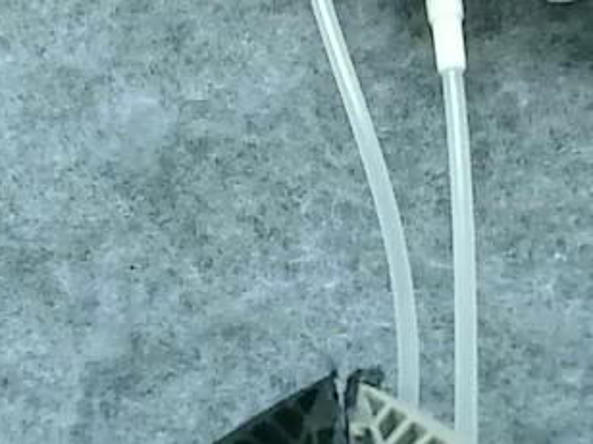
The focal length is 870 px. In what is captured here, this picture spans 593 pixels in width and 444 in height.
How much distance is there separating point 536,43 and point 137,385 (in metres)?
0.08

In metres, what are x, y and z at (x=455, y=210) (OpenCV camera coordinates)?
(0.025, -0.002, 0.135)

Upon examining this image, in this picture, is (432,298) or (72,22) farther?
(72,22)

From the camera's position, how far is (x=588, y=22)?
133 millimetres

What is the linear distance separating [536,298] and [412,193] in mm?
25

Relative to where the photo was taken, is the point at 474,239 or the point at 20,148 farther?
the point at 20,148

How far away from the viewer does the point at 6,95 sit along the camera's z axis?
0.515 ft

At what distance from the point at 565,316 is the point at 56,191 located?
0.09 m

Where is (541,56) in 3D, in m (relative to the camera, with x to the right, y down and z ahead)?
(0.038, -0.026, 0.134)

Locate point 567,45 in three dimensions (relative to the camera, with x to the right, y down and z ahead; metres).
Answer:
(0.042, -0.027, 0.133)

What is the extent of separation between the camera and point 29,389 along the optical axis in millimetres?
149

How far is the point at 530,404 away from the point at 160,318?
6.1cm

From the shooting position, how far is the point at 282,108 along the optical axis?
0.14 metres

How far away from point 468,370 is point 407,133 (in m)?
0.04

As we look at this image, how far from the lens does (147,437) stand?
14.3cm

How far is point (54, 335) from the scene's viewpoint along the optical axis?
14.9 cm

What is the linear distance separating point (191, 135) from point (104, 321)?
0.03 meters

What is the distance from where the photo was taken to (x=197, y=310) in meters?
0.14

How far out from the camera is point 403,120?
139 mm

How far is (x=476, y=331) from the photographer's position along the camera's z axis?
13.2 centimetres
